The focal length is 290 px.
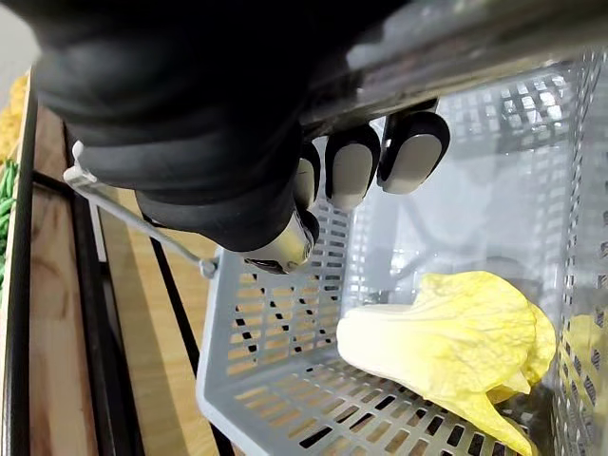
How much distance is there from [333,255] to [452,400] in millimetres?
183

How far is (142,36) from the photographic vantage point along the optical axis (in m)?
0.04

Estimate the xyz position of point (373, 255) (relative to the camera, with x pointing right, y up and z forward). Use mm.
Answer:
(92, -22, 346)

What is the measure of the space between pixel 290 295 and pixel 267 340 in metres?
0.05

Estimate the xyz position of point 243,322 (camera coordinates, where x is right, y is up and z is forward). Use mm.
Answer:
(-51, -82, 275)

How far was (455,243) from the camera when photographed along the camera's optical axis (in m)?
0.29

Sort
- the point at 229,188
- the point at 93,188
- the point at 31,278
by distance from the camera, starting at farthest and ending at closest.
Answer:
the point at 31,278
the point at 93,188
the point at 229,188

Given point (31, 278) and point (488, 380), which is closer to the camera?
point (488, 380)

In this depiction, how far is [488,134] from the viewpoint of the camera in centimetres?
28.3

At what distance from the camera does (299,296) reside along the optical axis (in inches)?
12.56

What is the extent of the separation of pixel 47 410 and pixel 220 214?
34.0 cm

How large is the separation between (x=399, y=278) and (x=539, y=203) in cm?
14.0

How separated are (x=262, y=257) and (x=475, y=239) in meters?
0.25

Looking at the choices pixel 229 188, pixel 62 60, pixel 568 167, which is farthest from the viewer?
pixel 568 167

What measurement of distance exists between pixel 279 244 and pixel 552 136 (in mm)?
293

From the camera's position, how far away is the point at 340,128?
0.08 metres

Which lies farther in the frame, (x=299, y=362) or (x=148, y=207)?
(x=299, y=362)

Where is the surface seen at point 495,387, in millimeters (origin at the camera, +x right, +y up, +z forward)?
(147, -112, 213)

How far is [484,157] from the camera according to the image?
0.28m

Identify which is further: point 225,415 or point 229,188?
point 225,415

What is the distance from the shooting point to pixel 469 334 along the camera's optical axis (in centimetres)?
23.2

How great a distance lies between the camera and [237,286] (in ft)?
0.87

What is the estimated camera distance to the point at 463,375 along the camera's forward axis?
0.22m
